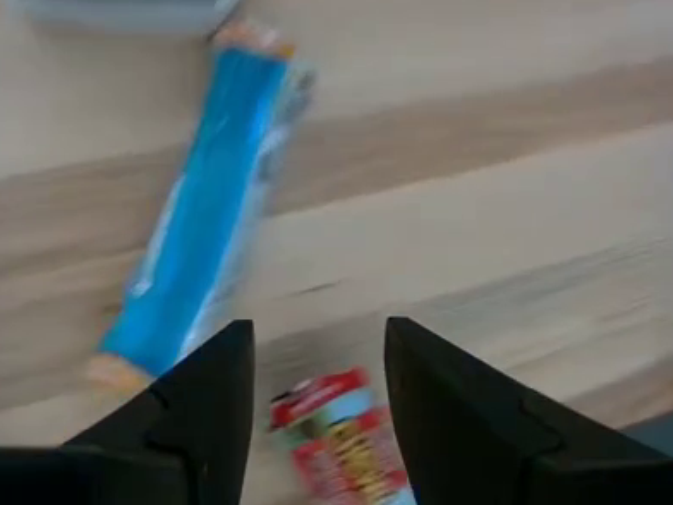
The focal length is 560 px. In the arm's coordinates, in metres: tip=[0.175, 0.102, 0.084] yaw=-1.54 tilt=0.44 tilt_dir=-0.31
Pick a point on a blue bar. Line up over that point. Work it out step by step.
Blue bar: pixel (201, 208)
Spot straight below the gripper: (260, 318)
Offset right in the picture ≈ -0.023 m
Offset up in the picture ≈ 0.039 m
Picture right, in the arm's axes = (cos(yaw), sin(yaw)) = (cos(-1.54), sin(-1.54)) = (0.031, -1.000)
Picture up, in the arm's axes = (-sin(yaw), cos(yaw)) = (1.000, 0.031)
Move = offset right × picture right + offset up × picture up = -0.023 × (0.031, -1.000) + 0.039 × (1.000, 0.031) = (0.038, 0.024) m
Target = tip + move = (0.175, 0.102) + (0.038, 0.024) = (0.213, 0.126) m
Length of the move = √(0.038² + 0.024²) = 0.045 m
Lined up before moving (within 0.02 m)? 0.045 ≥ 0.02, so no
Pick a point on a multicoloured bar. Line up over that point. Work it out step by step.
Multicoloured bar: pixel (347, 449)
Spot straight below the gripper: (260, 318)
Offset right in the picture ≈ 0.030 m
Offset up in the picture ≈ -0.046 m
Picture right, in the arm's axes = (cos(yaw), sin(yaw)) = (cos(-1.54), sin(-1.54)) = (0.031, -1.000)
Picture up, in the arm's axes = (-sin(yaw), cos(yaw)) = (1.000, 0.031)
Move = offset right × picture right + offset up × picture up = 0.030 × (0.031, -1.000) + (-0.046) × (1.000, 0.031) = (-0.045, -0.031) m
Target = tip + move = (0.175, 0.102) + (-0.045, -0.031) = (0.130, 0.071) m
Length of the move = √((-0.045)² + (-0.031)²) = 0.055 m
Lined up before moving (within 0.02 m)? 0.055 ≥ 0.02, so no
